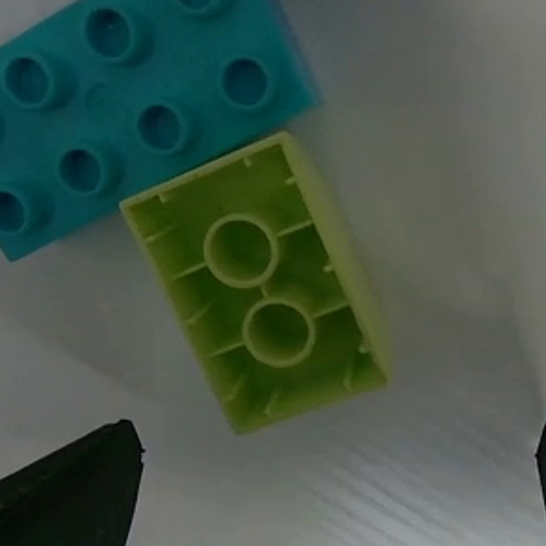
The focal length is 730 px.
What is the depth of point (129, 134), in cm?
12.3
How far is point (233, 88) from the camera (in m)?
0.119
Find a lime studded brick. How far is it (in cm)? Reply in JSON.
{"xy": [244, 236], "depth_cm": 13.0}
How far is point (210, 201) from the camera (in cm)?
12.7
